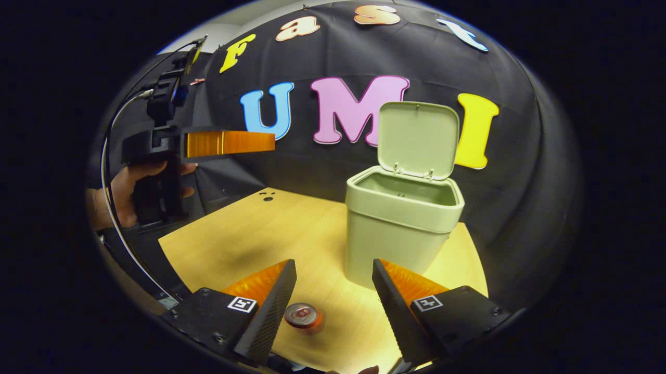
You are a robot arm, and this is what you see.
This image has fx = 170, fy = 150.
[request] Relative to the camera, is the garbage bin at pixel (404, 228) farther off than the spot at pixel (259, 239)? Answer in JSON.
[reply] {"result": false}
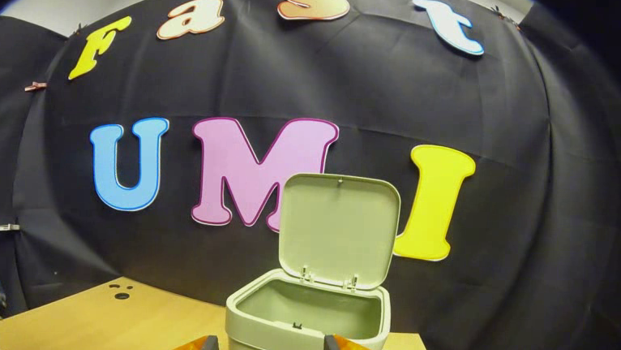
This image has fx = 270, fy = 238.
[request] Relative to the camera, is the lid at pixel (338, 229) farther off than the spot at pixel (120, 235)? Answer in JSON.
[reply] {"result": false}
